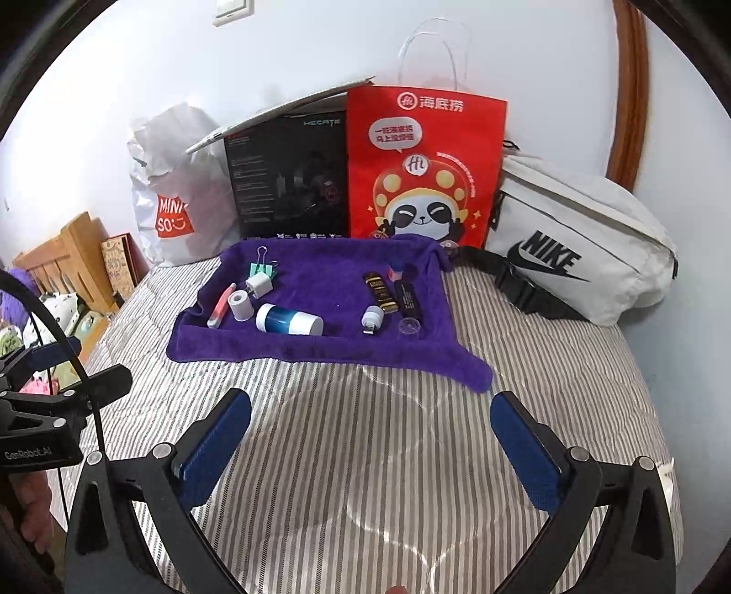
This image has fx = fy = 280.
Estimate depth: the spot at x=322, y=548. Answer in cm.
16.6cm
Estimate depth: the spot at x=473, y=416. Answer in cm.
25.7cm
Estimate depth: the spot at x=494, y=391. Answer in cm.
27.6cm
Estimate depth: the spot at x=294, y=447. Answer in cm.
23.6cm
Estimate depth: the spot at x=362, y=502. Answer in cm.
19.8cm
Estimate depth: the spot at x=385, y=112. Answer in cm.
31.8cm
